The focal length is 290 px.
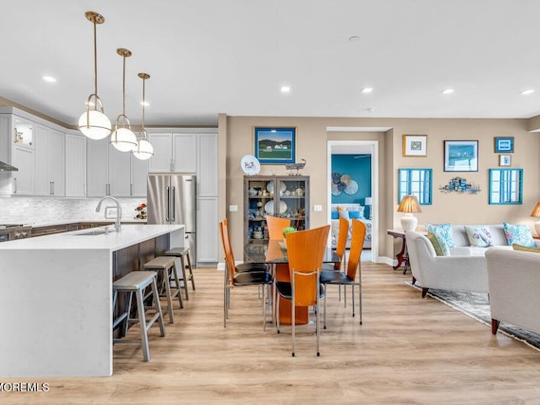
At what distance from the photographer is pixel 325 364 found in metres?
2.11

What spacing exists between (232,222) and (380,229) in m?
2.73

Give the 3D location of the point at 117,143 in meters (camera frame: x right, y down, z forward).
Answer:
(-1.43, -0.55, 2.67)

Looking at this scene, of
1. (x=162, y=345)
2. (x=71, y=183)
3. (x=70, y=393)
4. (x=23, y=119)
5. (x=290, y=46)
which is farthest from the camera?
(x=71, y=183)

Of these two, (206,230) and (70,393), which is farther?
(206,230)

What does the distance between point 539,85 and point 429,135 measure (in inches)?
61.4

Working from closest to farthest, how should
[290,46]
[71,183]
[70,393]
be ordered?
[70,393], [290,46], [71,183]

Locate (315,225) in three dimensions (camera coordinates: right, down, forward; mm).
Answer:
(802, 406, 5215)

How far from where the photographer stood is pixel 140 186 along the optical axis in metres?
5.22

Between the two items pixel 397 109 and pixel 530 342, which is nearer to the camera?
pixel 530 342

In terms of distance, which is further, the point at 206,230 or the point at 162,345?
the point at 206,230

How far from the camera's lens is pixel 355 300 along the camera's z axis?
3.47 m

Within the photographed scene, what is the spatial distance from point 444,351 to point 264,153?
12.2 ft

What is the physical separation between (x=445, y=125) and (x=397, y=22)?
348 cm

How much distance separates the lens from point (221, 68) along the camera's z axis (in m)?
3.21

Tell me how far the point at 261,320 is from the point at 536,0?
3.41 meters

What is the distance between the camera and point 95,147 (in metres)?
5.19

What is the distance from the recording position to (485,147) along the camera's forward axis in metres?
5.28

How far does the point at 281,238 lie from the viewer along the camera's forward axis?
12.6 ft

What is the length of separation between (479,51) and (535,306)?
7.79ft

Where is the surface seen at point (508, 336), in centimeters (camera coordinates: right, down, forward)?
(206, 116, 260)

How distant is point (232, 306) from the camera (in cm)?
322

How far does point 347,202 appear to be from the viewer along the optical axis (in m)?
8.84
